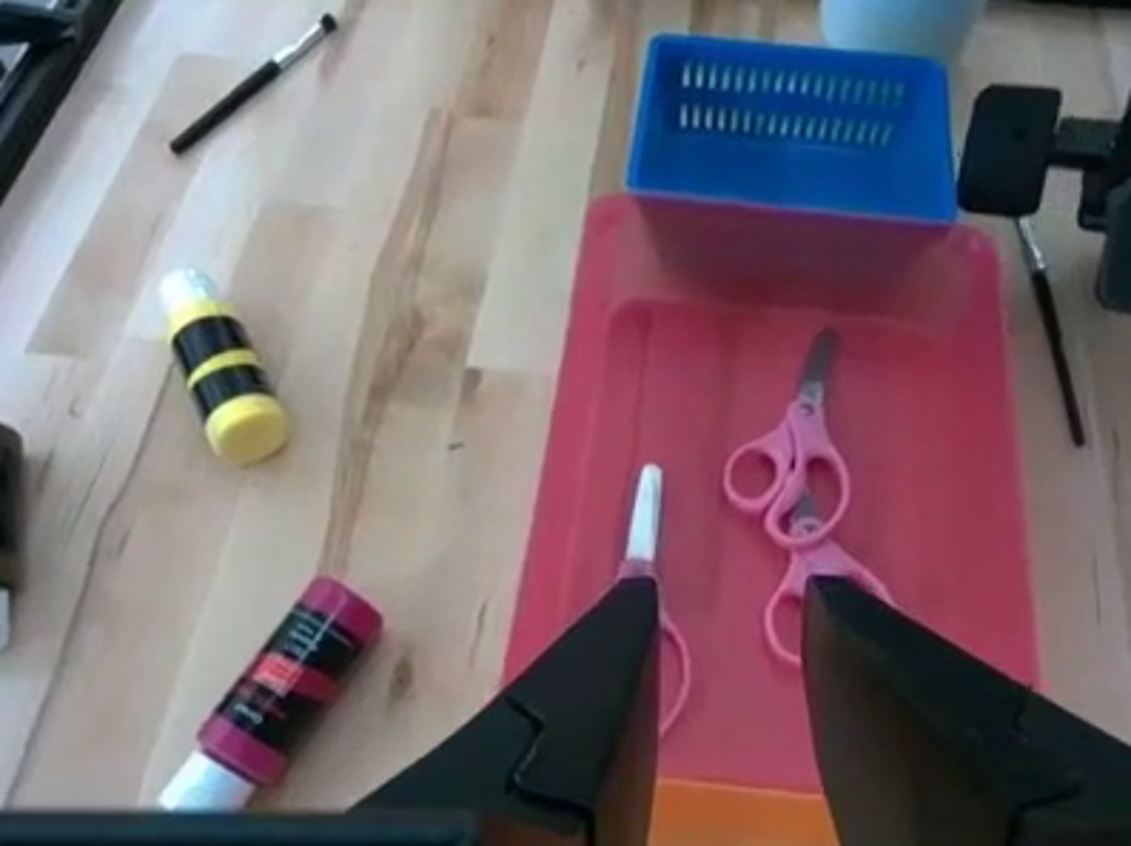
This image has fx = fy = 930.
In the real world, how wide is the yellow bottle, in cm?
=> 3.2
The yellow bottle — depth, in cm?
=> 40.6
